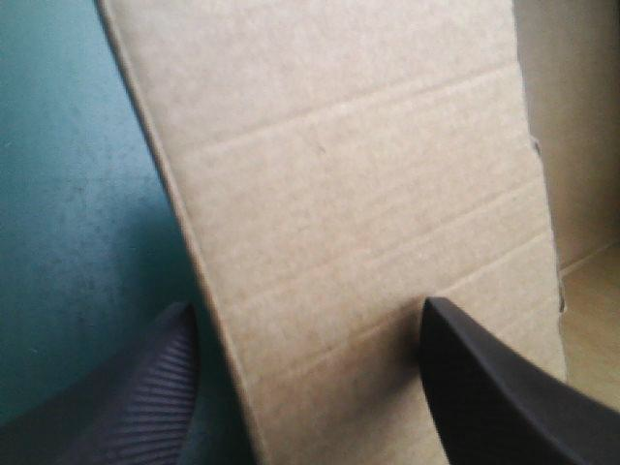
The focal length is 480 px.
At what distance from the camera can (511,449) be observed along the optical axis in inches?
2.85

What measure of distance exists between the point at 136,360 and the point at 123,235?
22.7 cm

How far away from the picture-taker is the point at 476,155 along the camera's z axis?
128mm

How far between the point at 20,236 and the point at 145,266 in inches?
2.78

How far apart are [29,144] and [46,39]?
7.2 cm

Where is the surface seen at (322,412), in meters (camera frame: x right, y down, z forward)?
(0.004, 0.048, 0.114)

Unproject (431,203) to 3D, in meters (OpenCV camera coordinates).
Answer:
(0.032, -0.001, 0.123)

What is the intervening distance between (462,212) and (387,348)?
0.041 meters

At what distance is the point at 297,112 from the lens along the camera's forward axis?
0.104 m

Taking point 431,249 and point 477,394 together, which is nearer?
point 477,394

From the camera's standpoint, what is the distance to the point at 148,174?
313 millimetres

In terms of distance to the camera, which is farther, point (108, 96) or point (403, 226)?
point (108, 96)

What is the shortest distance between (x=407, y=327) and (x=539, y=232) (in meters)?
0.052

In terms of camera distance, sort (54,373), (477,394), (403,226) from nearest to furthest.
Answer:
(477,394) → (403,226) → (54,373)

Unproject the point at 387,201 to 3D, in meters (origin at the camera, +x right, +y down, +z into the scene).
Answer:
(0.020, -0.002, 0.117)

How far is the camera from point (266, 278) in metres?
0.104

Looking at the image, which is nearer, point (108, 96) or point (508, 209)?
point (508, 209)

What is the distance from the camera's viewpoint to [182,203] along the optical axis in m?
0.094

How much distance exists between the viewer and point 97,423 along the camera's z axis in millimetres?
68

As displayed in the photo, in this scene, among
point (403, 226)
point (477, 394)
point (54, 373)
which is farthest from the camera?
point (54, 373)

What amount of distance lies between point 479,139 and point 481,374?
0.066m

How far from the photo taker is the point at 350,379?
0.384ft

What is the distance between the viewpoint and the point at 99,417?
0.230 ft
